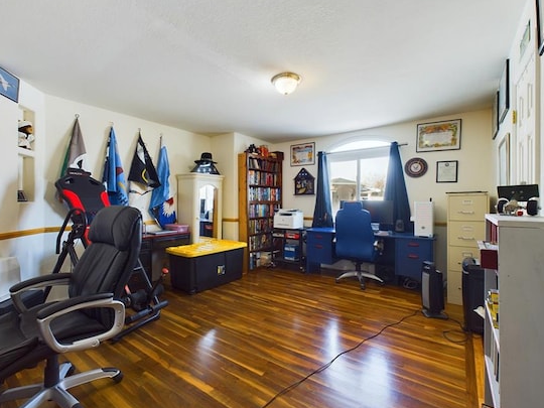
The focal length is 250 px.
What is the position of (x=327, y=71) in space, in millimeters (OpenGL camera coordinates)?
(484, 1173, -2238)

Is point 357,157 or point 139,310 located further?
point 357,157

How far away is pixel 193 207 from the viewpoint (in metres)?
3.72

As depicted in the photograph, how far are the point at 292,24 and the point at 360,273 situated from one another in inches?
121

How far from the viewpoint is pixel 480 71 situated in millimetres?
2312

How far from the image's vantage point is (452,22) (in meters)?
1.67

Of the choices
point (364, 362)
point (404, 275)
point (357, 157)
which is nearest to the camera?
point (364, 362)

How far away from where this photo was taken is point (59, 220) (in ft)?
8.81

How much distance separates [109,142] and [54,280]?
205cm

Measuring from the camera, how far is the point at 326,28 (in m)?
1.68

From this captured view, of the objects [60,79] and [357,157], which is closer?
[60,79]

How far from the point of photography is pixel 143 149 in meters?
3.35

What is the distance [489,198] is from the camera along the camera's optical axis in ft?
9.70

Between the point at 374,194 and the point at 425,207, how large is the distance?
91cm

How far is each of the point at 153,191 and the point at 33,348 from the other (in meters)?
2.61

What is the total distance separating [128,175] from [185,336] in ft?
7.31

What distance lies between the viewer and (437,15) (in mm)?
1594

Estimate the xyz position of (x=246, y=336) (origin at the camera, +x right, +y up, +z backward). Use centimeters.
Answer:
(-23, -114, -217)

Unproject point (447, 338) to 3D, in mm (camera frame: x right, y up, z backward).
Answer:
(1465, -1131, -2231)

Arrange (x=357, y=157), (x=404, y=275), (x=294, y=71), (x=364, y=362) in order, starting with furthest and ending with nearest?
(x=357, y=157)
(x=404, y=275)
(x=294, y=71)
(x=364, y=362)

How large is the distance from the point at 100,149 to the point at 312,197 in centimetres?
334

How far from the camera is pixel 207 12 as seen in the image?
4.93ft

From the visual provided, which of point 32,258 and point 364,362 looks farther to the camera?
point 32,258
